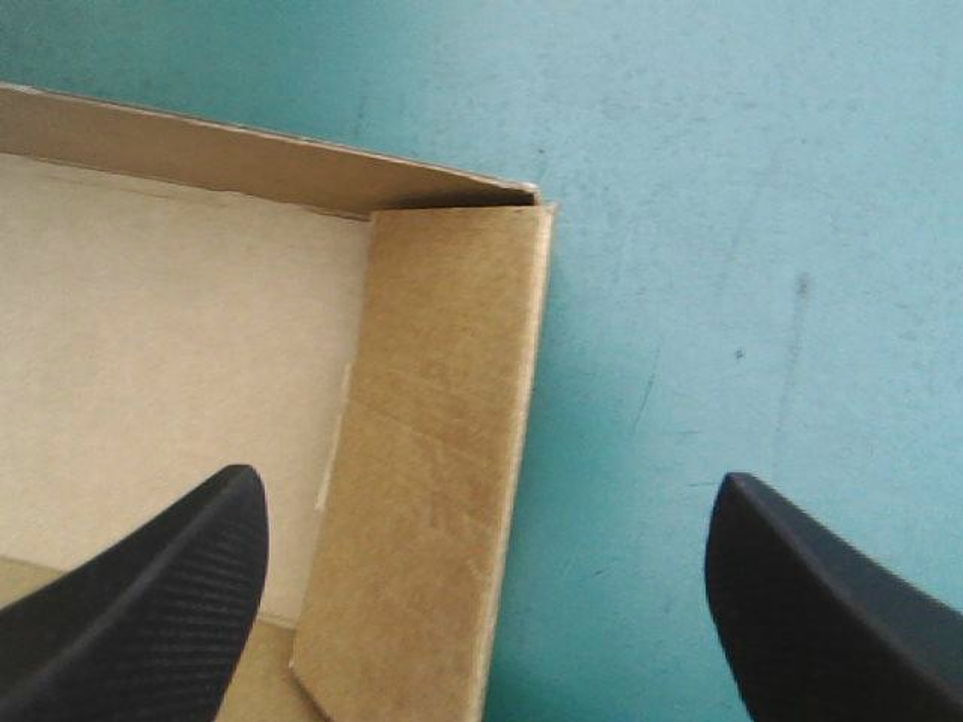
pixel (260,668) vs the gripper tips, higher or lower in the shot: Lower.
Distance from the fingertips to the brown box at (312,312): 21 centimeters.
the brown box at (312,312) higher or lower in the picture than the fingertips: Higher.
